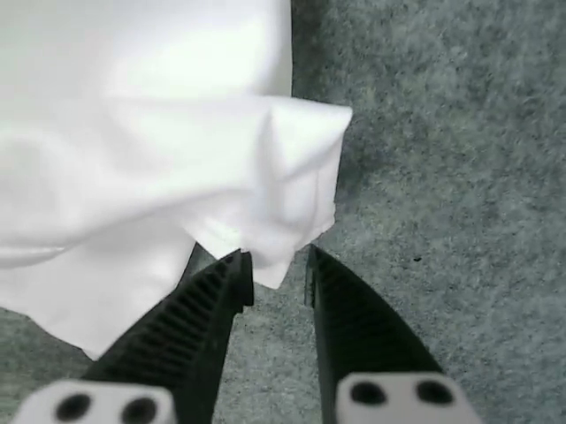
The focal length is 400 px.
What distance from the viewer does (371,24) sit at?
136 millimetres

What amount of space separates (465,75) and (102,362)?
0.142 metres

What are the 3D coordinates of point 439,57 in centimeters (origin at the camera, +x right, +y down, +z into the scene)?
(5.6, -5.2, 14.0)

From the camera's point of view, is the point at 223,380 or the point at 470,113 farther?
the point at 223,380

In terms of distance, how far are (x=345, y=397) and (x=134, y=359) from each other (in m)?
0.044

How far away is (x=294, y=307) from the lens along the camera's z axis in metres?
0.191

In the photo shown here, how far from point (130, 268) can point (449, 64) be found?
5.60 inches

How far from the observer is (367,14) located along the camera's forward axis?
0.443 feet

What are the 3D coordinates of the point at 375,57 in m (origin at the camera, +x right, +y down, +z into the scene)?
(0.034, -0.052, 0.141)

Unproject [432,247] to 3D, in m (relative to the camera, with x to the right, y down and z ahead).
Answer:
(0.066, 0.018, 0.172)

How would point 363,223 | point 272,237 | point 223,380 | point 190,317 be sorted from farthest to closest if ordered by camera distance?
1. point 223,380
2. point 363,223
3. point 272,237
4. point 190,317

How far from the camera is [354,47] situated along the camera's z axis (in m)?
0.139

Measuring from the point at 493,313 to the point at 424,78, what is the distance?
0.375ft

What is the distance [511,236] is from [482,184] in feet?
0.094

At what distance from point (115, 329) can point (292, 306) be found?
7.8cm

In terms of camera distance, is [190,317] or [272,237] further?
[272,237]

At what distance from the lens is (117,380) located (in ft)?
0.258

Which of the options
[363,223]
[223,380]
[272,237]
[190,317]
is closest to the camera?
[190,317]

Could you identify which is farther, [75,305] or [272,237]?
[75,305]

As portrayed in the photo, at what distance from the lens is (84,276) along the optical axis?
167 mm

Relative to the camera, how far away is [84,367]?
0.699 ft

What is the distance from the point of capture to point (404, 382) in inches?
2.98

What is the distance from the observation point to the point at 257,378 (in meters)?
0.211
